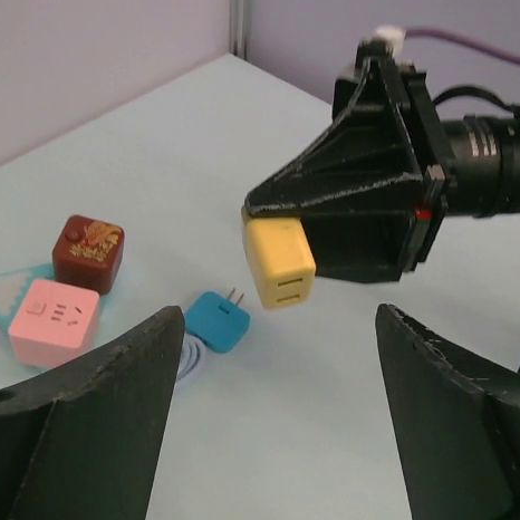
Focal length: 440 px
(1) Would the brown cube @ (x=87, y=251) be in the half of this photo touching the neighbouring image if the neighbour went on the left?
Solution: Yes
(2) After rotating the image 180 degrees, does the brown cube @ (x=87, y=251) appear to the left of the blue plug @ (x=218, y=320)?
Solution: No
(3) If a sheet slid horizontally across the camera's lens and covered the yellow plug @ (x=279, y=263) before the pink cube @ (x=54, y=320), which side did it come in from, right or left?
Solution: Right
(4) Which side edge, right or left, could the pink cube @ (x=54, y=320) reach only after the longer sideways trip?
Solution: Right
